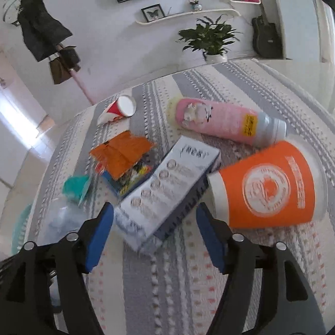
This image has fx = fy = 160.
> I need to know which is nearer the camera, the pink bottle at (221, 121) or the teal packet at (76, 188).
the pink bottle
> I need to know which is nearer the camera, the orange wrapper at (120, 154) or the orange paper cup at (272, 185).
the orange paper cup
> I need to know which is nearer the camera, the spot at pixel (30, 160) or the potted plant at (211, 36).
the potted plant at (211, 36)
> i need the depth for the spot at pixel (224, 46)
around 120.2 centimetres
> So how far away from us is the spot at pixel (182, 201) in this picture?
around 15.2 centimetres
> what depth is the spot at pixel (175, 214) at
around 15.2 centimetres
